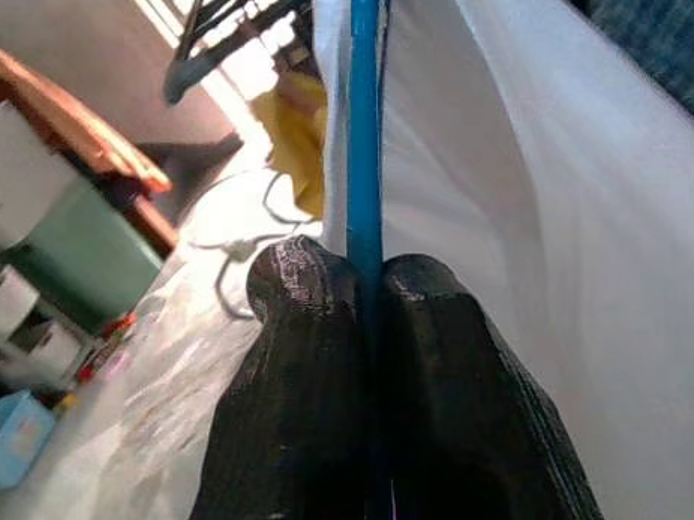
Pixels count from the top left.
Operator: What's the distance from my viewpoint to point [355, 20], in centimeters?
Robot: Maybe 11.9 centimeters.
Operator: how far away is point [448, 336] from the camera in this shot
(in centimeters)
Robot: Looks like 7.0 centimeters.
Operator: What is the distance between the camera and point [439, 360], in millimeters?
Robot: It's roughly 67 millimeters from the lens.
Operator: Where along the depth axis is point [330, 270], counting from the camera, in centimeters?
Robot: Close to 8.3 centimeters.
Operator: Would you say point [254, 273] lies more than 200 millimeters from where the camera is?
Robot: no
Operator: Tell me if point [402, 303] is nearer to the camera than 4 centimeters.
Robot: no
